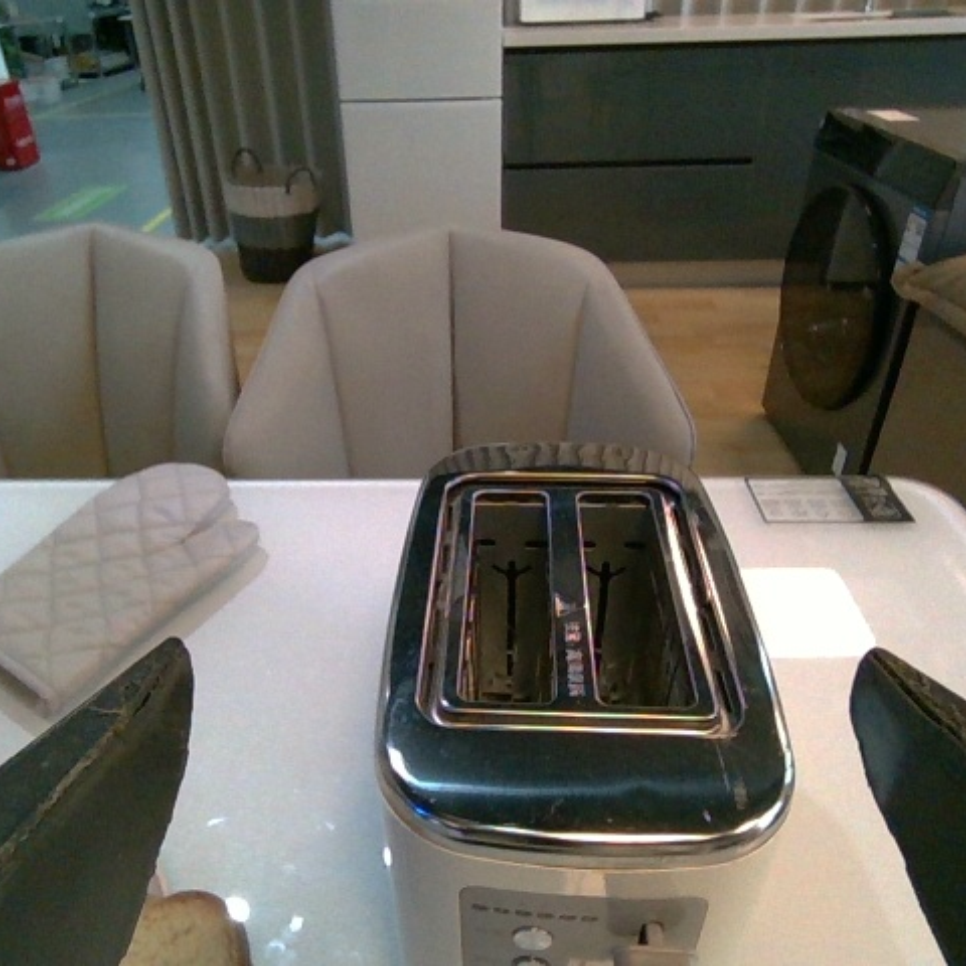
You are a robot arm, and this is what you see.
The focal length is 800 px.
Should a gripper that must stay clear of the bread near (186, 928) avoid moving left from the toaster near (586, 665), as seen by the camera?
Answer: yes
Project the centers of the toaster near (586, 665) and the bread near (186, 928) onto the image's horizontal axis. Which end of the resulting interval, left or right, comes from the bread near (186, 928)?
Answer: left
